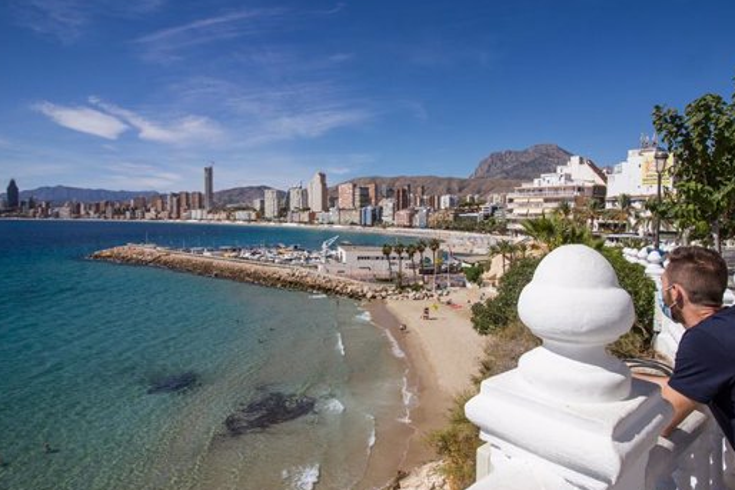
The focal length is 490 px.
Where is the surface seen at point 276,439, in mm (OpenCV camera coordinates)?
(-2828, 6191, 15755)

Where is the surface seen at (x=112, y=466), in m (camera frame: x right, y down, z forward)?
(-7.40, 6.50, 14.96)

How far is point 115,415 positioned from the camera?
62.2 ft

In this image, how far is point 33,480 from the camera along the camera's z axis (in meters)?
14.6

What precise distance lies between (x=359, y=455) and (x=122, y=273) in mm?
59670

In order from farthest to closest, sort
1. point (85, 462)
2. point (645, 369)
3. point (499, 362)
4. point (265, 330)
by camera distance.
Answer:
point (265, 330) → point (85, 462) → point (499, 362) → point (645, 369)

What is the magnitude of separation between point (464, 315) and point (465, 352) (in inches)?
351

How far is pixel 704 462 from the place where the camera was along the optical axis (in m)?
2.26

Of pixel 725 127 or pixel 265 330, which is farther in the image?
pixel 265 330

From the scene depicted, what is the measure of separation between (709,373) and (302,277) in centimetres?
5243

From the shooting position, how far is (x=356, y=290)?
45.9 m

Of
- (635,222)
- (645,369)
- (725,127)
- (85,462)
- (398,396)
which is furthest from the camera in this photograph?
(635,222)

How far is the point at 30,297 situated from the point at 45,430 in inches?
1377

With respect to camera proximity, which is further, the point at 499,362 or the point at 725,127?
the point at 499,362

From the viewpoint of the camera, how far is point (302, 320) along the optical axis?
34548mm

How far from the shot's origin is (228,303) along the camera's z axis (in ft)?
138

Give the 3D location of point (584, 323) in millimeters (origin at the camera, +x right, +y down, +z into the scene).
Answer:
(605, 221, 1305)

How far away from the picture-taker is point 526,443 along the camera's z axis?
4.47 ft

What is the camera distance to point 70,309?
41.3m

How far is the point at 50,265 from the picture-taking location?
247 feet

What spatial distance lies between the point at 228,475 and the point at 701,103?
14.0 m

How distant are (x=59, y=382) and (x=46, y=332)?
12.5 metres

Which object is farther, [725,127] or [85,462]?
[85,462]
